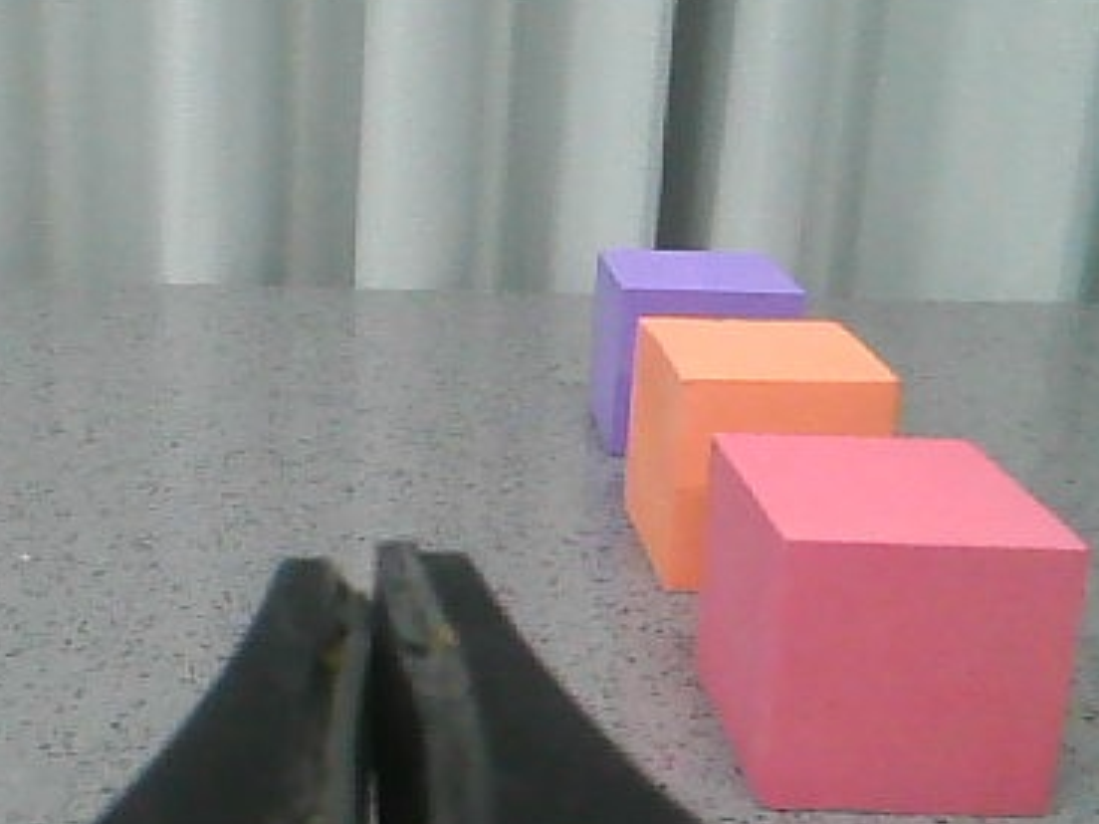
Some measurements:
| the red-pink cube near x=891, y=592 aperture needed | 81 mm |
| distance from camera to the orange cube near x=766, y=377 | 386 mm |
